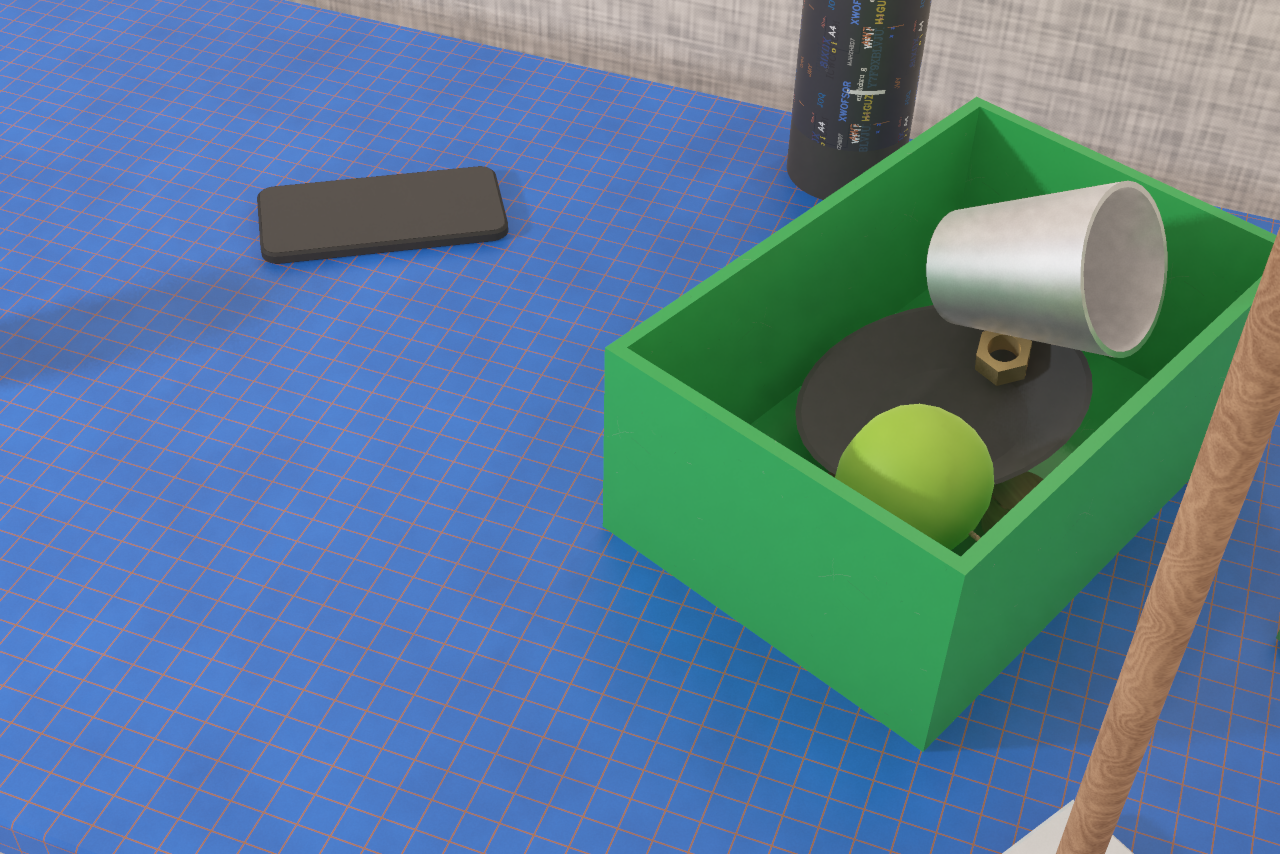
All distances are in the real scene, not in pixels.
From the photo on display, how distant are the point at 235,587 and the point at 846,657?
0.977 ft

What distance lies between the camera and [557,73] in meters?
1.16

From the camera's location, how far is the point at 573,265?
1.00 m

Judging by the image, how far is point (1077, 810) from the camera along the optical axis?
600 millimetres

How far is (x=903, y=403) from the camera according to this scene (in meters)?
0.87

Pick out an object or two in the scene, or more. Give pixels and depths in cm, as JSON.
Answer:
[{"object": "cup", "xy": [1042, 268], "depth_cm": 78.1}]

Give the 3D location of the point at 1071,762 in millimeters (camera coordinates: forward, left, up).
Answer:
(745, -194, -151)

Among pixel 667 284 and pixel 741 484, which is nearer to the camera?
pixel 741 484

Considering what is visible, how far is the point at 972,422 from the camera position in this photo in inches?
33.29

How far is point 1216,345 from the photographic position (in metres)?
0.78

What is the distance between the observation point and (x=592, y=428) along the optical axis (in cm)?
89.6

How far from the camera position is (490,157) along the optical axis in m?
1.08

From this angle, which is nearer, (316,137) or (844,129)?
(844,129)

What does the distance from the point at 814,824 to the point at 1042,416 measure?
0.803ft

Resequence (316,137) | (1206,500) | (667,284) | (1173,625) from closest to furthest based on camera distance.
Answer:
1. (1206,500)
2. (1173,625)
3. (667,284)
4. (316,137)

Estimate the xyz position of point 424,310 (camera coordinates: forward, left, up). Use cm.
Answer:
(96.5, 12.6, 6.8)

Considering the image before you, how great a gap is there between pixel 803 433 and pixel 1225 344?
8.19 inches

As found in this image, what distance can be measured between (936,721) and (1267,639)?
0.18m
